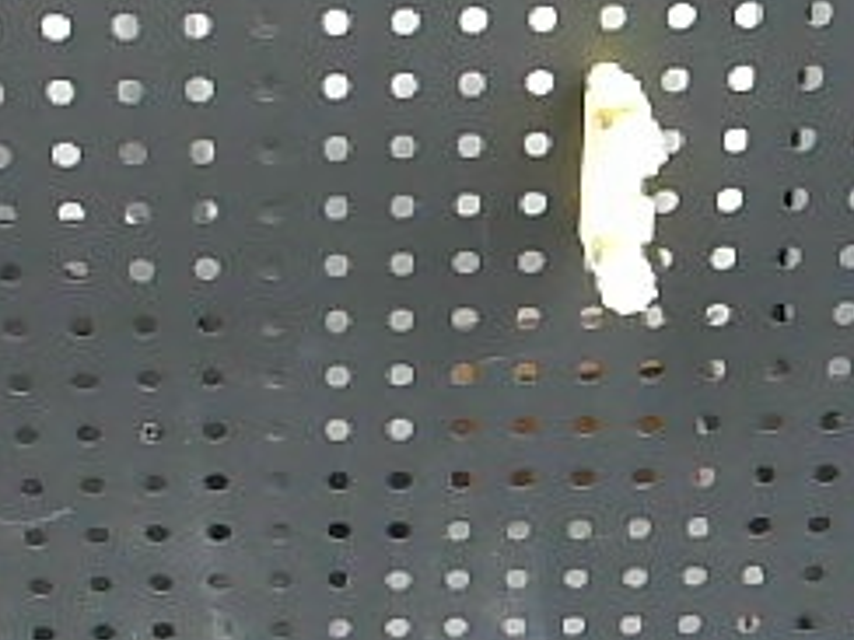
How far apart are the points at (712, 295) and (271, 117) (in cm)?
11.8
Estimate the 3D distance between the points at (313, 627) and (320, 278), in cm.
10.6
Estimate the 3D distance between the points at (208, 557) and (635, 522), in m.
0.113
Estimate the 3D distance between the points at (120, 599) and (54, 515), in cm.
3.1
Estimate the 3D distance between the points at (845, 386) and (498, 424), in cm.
8.8
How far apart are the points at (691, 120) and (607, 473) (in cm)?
9.8
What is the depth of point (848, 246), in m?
0.420
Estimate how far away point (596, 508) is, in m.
0.450
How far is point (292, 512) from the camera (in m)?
0.451
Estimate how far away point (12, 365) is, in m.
0.426
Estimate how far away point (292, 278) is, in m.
0.420
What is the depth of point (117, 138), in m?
0.401
